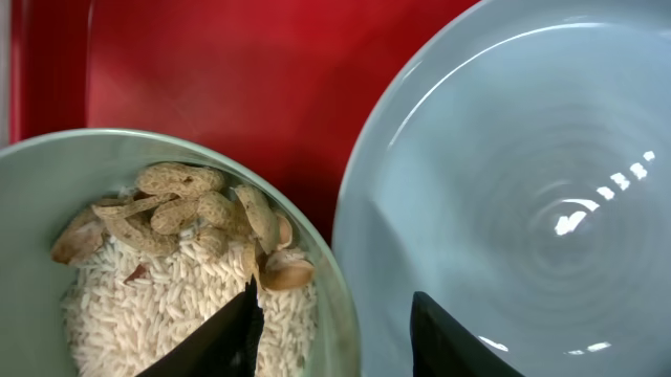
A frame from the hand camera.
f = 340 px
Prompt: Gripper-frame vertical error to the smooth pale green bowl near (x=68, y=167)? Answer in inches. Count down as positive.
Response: -1.3

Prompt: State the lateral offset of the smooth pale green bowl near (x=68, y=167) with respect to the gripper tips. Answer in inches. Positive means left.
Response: 3.2

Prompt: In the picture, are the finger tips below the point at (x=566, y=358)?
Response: no

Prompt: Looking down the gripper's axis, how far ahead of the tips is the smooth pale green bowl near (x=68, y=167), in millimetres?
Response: 24

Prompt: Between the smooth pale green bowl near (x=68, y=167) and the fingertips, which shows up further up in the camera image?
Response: the smooth pale green bowl near (x=68, y=167)

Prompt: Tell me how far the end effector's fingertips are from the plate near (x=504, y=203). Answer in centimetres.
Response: 7.9

